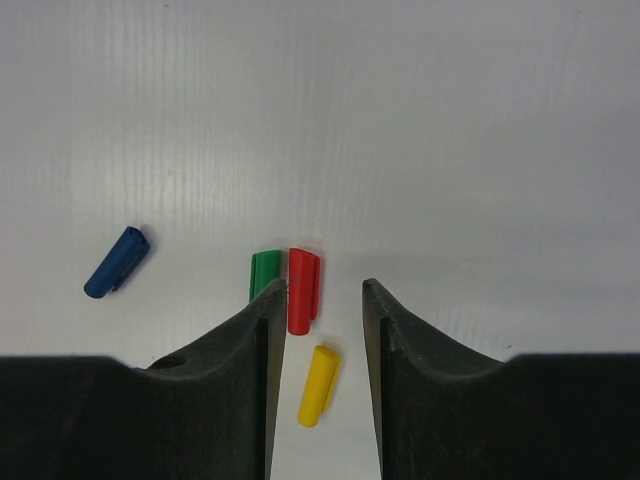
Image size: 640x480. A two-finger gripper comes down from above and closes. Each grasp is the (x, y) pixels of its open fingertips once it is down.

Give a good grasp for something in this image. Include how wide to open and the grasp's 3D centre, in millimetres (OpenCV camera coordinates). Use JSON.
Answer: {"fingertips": [[305, 450], [331, 312]], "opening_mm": 78, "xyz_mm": [-4, 70, 199]}

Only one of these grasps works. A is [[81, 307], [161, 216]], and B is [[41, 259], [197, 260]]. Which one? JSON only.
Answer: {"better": "A", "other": "slips"}

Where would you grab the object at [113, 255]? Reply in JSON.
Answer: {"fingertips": [[94, 240], [146, 287]]}

